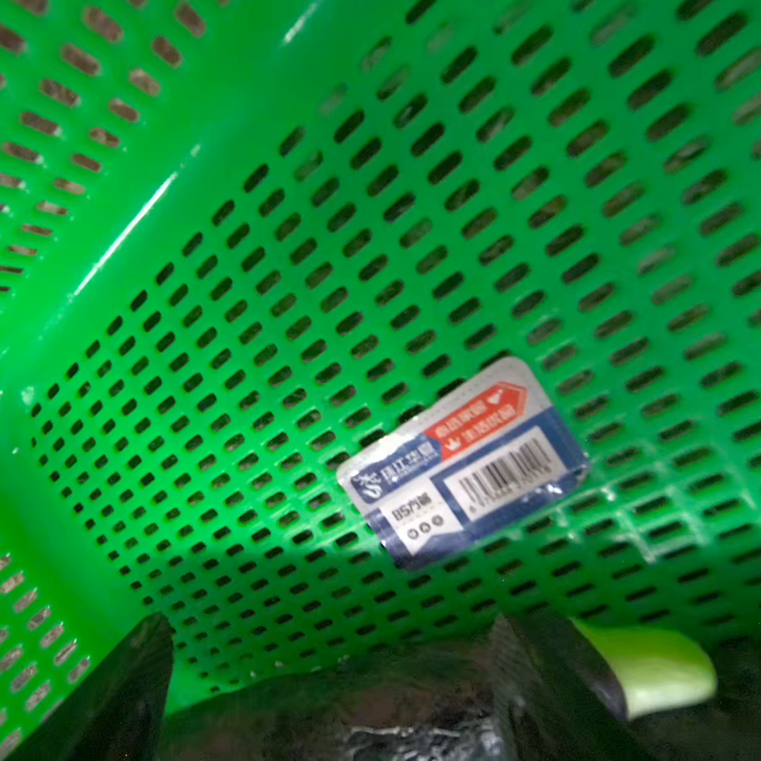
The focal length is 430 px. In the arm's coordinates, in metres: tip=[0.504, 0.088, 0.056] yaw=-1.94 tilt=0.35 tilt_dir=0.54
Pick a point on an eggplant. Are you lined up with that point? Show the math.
Eggplant: pixel (383, 719)
Where the gripper would land: (358, 552)
Error right in the picture ≈ 0.012 m
Error up in the picture ≈ -0.026 m
Picture right, in the arm's axes = (cos(yaw), sin(yaw)) = (cos(-1.94), sin(-1.94)) = (-0.361, -0.933)
Picture up, in the arm's axes = (-sin(yaw), cos(yaw)) = (0.933, -0.361)
Move = error right × picture right + error up × picture up = 0.012 × (-0.361, -0.933) + (-0.026) × (0.933, -0.361) = (-0.029, -0.002) m
Target = tip + move = (0.504, 0.088) + (-0.029, -0.002) = (0.475, 0.086) m
Distance to move = √((-0.029)² + (-0.002)²) = 0.029 m
Lined up (within 0.02 m)? 0.029 ≥ 0.02, so no
